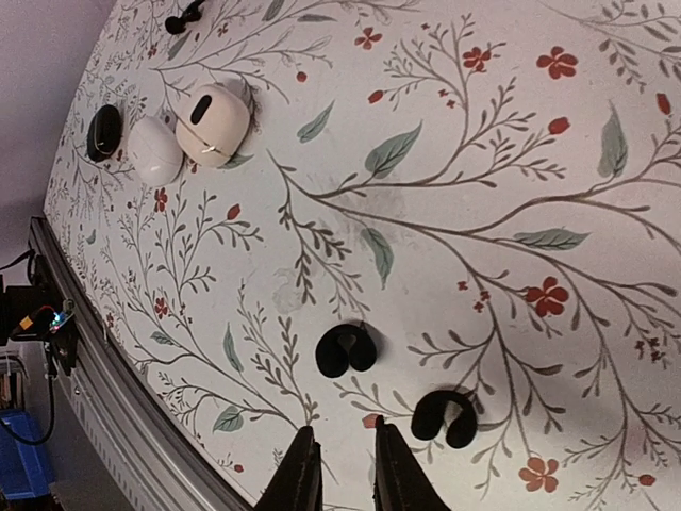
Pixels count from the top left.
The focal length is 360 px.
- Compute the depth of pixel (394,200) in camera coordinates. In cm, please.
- 15.2 cm
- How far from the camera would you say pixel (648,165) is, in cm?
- 10.0 cm
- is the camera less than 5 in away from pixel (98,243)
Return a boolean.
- false
